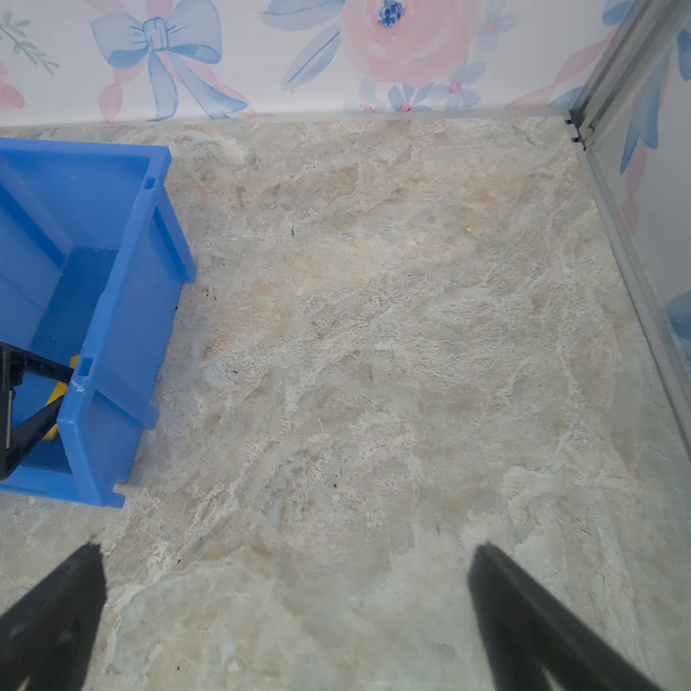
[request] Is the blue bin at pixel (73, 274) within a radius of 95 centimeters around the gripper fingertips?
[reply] yep
